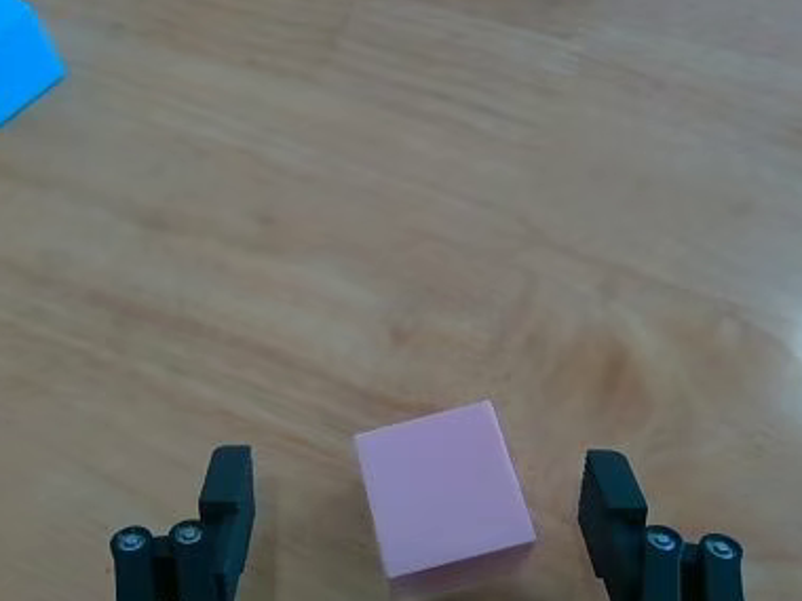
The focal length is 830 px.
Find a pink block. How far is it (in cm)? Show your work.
Pixel: (444, 488)
Edges: (370, 507), (514, 471)
Span in pixels = sqrt((514 - 370)^2 + (507 - 471)^2) = 148 px
Physical span ≈ 2.9 cm
Depth = focal length * physical span / span in pixels = 830 * 2.9 / 148 = 16.3 cm
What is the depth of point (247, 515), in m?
0.17
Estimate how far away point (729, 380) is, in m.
0.20
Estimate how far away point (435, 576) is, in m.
0.17
